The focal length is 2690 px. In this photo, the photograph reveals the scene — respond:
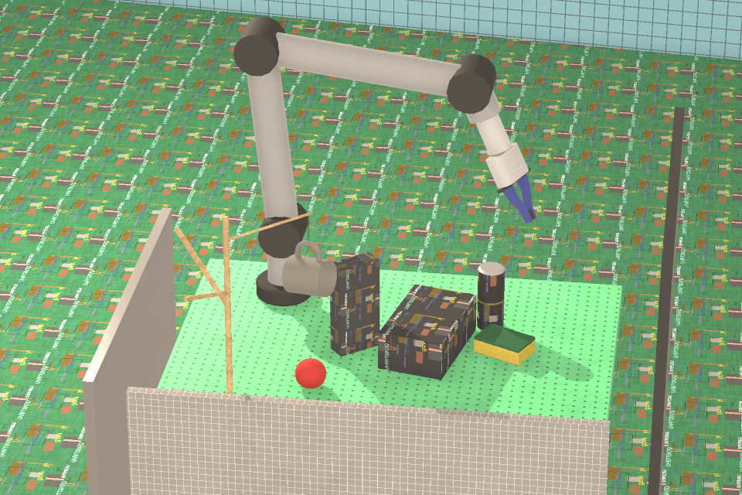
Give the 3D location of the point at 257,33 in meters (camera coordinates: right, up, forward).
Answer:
(-0.217, 0.410, 5.152)

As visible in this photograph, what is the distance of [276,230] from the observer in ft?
17.489

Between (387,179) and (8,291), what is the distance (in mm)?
1161

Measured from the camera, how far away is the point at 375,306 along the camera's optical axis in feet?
17.104

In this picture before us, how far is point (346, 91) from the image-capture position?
7880 millimetres

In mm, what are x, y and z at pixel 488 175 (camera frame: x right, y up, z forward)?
(324, 196, 7375)

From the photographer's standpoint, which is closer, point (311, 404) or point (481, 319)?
point (311, 404)

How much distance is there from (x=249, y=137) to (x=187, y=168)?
26.4cm

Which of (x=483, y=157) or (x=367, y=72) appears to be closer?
(x=367, y=72)

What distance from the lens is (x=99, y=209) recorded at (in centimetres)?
718.6

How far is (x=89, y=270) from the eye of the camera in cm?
687.3

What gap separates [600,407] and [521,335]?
10.20 inches

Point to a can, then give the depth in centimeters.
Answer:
(490, 295), 526.3 centimeters

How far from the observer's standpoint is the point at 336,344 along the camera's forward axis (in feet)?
17.126

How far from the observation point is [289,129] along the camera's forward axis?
7.642m

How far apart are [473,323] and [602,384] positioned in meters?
0.312

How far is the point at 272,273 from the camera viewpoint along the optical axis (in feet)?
17.710

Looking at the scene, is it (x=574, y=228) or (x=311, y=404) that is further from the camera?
(x=574, y=228)
